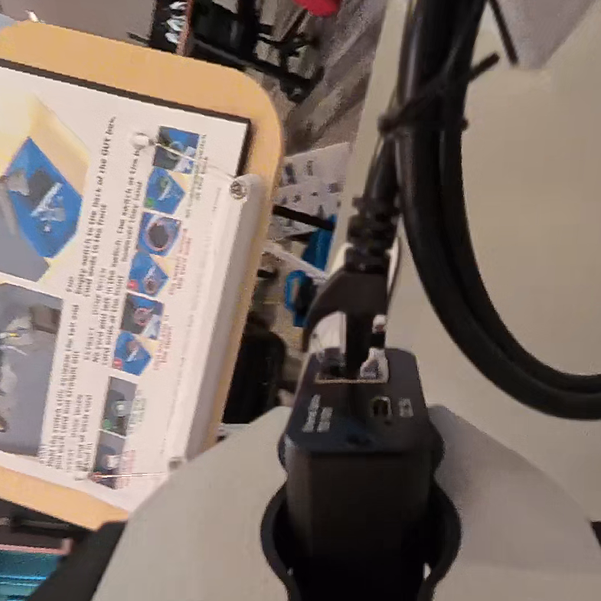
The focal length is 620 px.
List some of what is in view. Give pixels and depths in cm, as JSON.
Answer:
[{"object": "black switch", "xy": [356, 490], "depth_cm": 8.3}]

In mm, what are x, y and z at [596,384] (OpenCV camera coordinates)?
(57, 16, 113)

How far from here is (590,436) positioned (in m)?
0.238

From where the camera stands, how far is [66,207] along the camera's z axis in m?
0.493

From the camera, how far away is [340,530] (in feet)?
0.277

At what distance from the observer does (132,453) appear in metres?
0.458

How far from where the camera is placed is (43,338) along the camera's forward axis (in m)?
0.489

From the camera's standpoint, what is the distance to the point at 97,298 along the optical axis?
1.572ft

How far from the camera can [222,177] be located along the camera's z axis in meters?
0.457

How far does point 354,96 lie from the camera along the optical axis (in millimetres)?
3538
